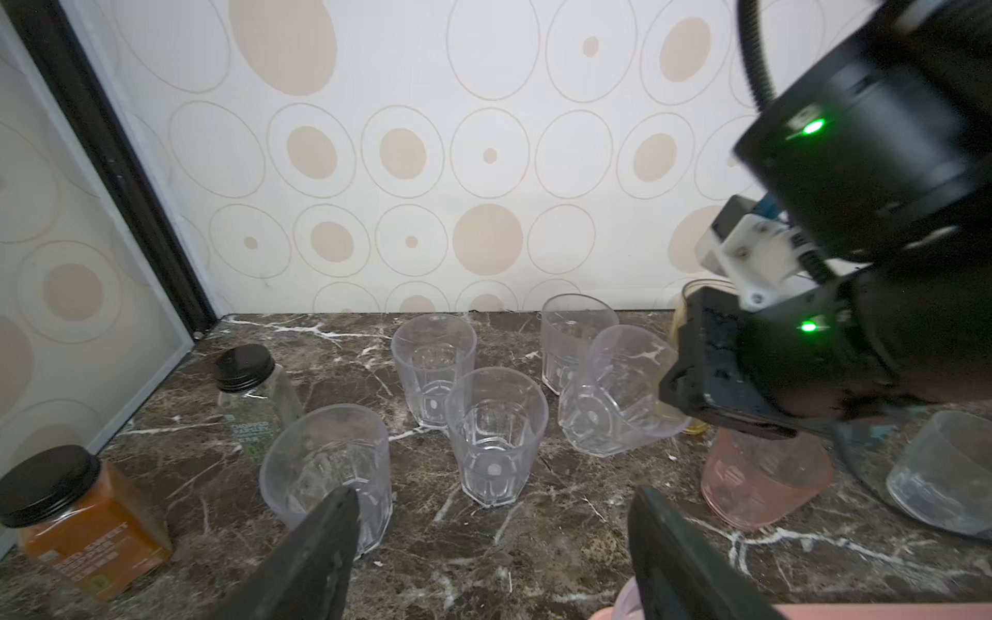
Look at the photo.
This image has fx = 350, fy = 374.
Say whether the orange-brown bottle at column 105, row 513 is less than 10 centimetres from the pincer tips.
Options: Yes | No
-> No
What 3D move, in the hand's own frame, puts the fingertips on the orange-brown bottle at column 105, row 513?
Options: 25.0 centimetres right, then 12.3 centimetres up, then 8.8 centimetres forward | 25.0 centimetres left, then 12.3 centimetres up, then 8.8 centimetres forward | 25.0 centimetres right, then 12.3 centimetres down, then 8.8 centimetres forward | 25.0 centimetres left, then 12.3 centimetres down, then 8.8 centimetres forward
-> 25.0 centimetres left, then 12.3 centimetres down, then 8.8 centimetres forward
